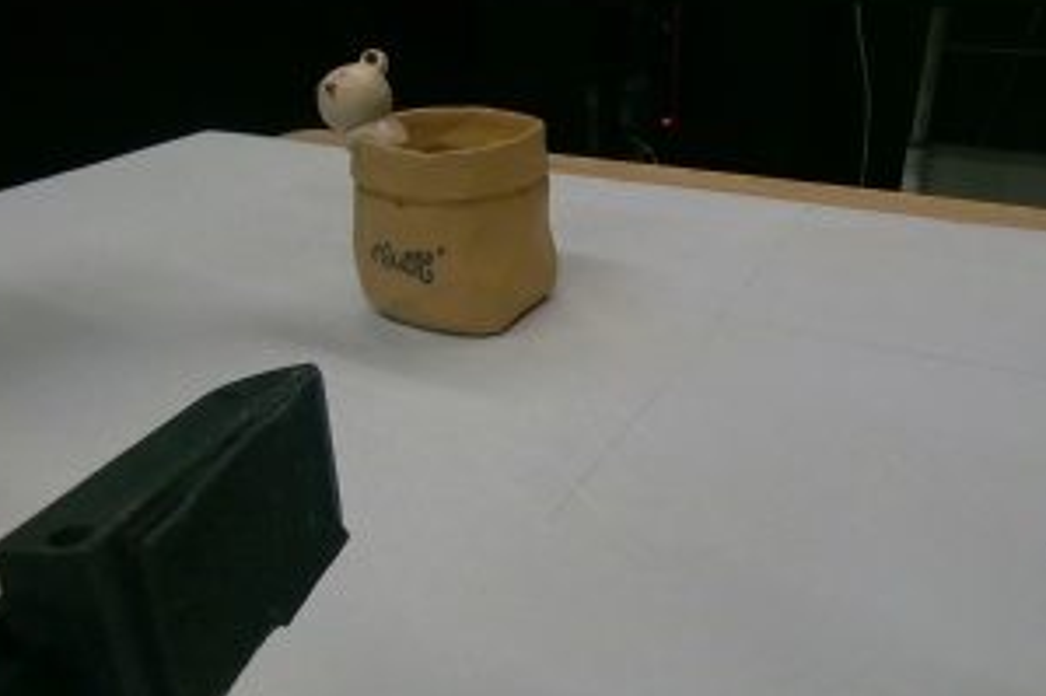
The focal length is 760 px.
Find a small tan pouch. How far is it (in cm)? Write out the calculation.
Location: (453, 236)
Edges: (355, 222), (547, 222)
Apparent size = 547 - 355 = 192 px
Actual size ≈ 7.7 cm
Depth = focal length · actual size / apparent size = 760 · 7.7 / 192 = 30.5 cm
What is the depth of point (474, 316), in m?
0.30
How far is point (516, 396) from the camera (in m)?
0.27
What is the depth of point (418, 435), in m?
0.26
